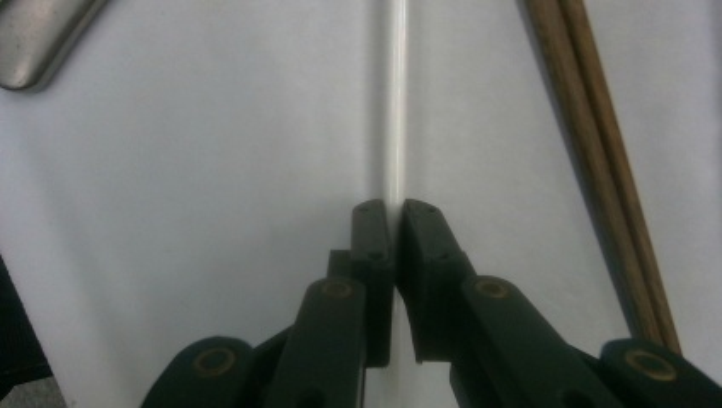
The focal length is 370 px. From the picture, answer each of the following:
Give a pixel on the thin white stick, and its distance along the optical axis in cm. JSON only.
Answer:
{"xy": [395, 102], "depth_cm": 11.1}

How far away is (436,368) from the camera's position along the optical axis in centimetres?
11.3

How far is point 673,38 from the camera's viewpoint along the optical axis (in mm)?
114

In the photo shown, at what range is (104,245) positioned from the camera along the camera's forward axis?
11.2 centimetres

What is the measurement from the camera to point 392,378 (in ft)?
0.352

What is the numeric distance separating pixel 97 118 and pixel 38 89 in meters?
0.016

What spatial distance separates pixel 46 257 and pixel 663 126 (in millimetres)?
197

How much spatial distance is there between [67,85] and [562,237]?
15.7 cm

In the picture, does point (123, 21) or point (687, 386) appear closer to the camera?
point (687, 386)

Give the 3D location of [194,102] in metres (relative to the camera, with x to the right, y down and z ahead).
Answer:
(-0.048, -0.030, 0.108)

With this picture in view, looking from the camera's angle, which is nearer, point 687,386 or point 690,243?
point 687,386

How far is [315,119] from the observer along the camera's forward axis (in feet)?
0.363

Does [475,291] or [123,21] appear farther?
[123,21]

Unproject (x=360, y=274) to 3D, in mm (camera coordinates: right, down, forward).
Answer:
(0, 13, 71)

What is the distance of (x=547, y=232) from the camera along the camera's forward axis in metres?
0.121

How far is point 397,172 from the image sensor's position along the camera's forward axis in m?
0.115

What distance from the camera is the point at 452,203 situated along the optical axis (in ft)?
0.385

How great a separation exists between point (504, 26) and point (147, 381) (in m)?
0.159
